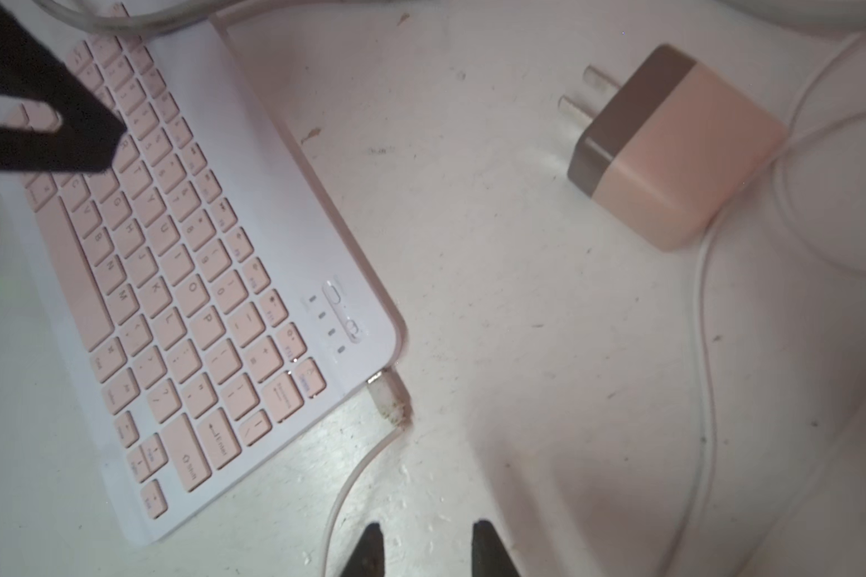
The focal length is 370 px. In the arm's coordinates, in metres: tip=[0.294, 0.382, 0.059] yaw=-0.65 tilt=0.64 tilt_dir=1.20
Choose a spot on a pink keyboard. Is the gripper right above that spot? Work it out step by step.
Pink keyboard: at (206, 372)
Spot straight below the gripper: (457, 494)
Error right in the image: about -0.113 m
Error up in the image: about 0.042 m
Image right, in the arm's axes = (cos(yaw), sin(yaw)) = (cos(-0.65), sin(-0.65)) = (0.796, -0.605)
Image up, in the arm's axes = (-sin(yaw), cos(yaw)) = (0.605, 0.796)
Move = error right * image right + error up * image up = -0.113 * (0.796, -0.605) + 0.042 * (0.605, 0.796) = (-0.065, 0.102) m
New position = tip + move = (0.294, 0.382) + (-0.065, 0.102) = (0.229, 0.484) m
Length of the move = sqrt((-0.065)^2 + 0.102^2) = 0.121 m
Lined up (within 0.02 m)? 0.121 >= 0.02, so no
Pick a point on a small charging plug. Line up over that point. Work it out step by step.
Small charging plug: at (678, 140)
Spot straight below the gripper: (457, 494)
Error right in the image: about 0.071 m
Error up in the image: about 0.107 m
Image right, in the arm's axes = (cos(yaw), sin(yaw)) = (cos(-0.65), sin(-0.65)) = (0.796, -0.605)
Image up, in the arm's axes = (-sin(yaw), cos(yaw)) = (0.605, 0.796)
Move = error right * image right + error up * image up = 0.071 * (0.796, -0.605) + 0.107 * (0.605, 0.796) = (0.121, 0.042) m
New position = tip + move = (0.294, 0.382) + (0.121, 0.042) = (0.415, 0.424) m
Length of the move = sqrt(0.121^2 + 0.042^2) = 0.128 m
Already lined up (within 0.02 m)? 0.128 >= 0.02, so no
